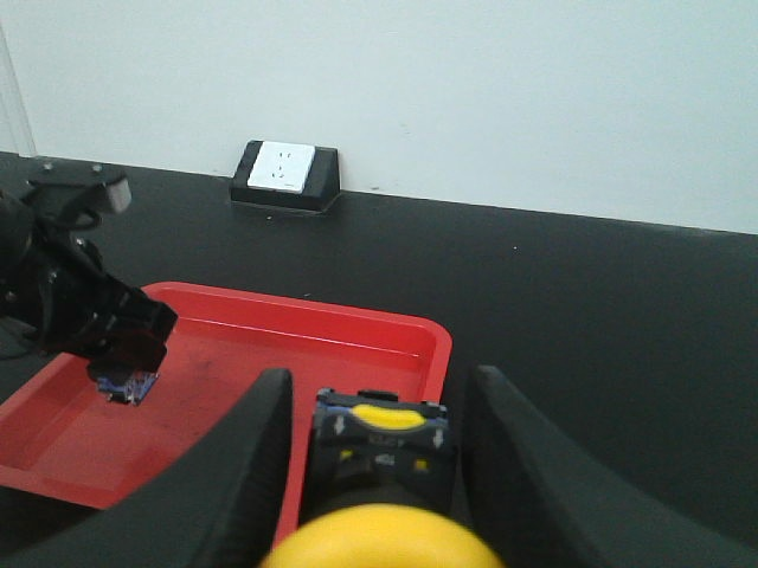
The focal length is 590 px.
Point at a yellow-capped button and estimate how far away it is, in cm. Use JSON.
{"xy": [391, 419], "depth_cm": 10.8}
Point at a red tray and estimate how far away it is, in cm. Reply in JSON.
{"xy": [72, 446], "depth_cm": 46.6}
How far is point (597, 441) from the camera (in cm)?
47.9
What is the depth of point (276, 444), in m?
0.102
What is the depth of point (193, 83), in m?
0.917
